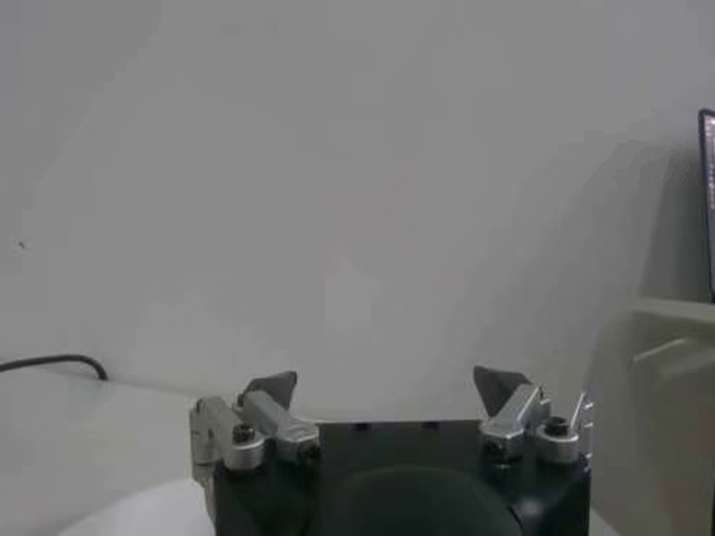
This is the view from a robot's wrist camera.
Need depth of the spot at pixel (441, 160) from the camera.
[A] 12.5 inches
[B] 22.5 inches
[C] 40.7 inches
[D] 73.6 inches
[B] 22.5 inches
Can you tell how far the spot at pixel (192, 379) is from the camera?
[A] 15.5 inches
[B] 21.9 inches
[B] 21.9 inches
At what distance from the camera does the spot at pixel (54, 321) appear?
[A] 21.5 inches
[B] 13.3 inches
[A] 21.5 inches
